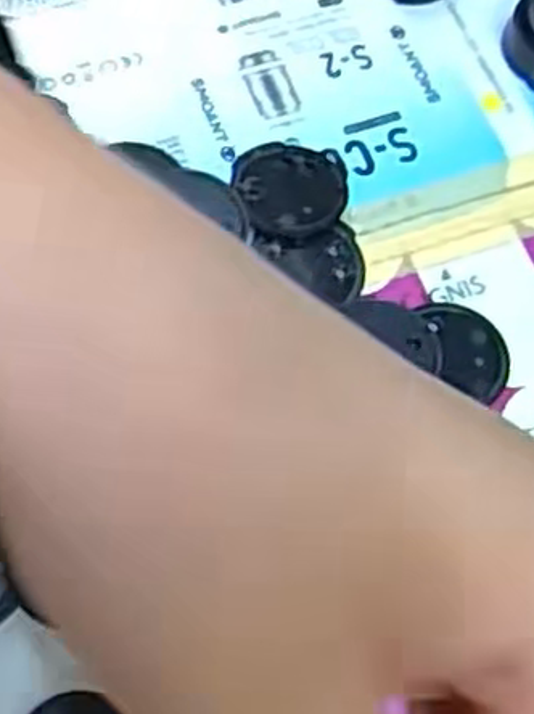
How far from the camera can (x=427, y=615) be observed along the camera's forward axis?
0.353ft

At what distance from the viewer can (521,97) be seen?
306 mm

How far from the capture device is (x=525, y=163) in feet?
0.98

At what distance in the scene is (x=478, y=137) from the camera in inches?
11.88

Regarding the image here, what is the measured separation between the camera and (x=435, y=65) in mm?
309

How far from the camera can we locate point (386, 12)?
314mm

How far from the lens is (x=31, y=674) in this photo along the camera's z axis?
231mm
